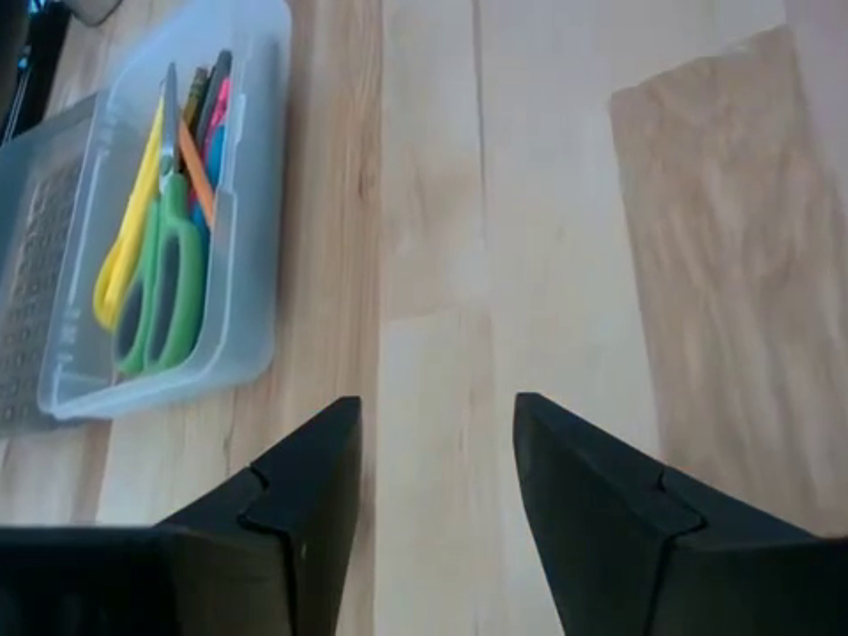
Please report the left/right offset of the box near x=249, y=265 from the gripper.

left: 6.6cm

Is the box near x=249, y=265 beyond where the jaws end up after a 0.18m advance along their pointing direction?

no

